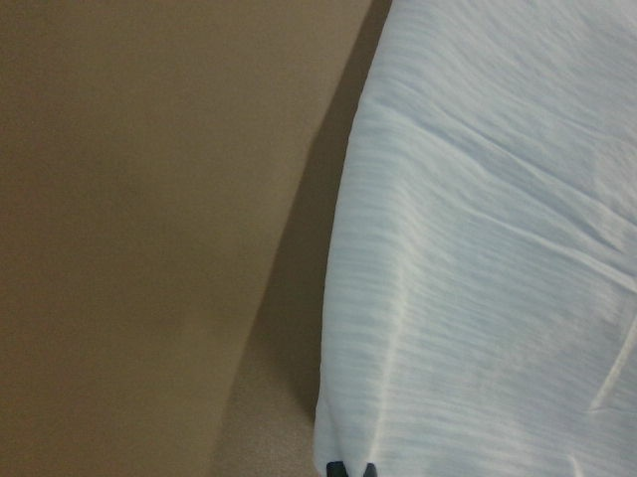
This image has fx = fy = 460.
How far off is the spot at (43, 256) from whoever took this picture? Tell me briefly. -> Depth: 15.9 centimeters.
the depth at the spot at (473, 180)? Tell me briefly. -> Around 19.8 centimeters.
i need the depth for the spot at (274, 38)
Tell me briefly. -> It's roughly 17.8 centimeters from the lens.
How much distance separates the camera from the spot at (360, 139)? Tell me briefly. -> Roughly 18.4 centimeters from the viewpoint.
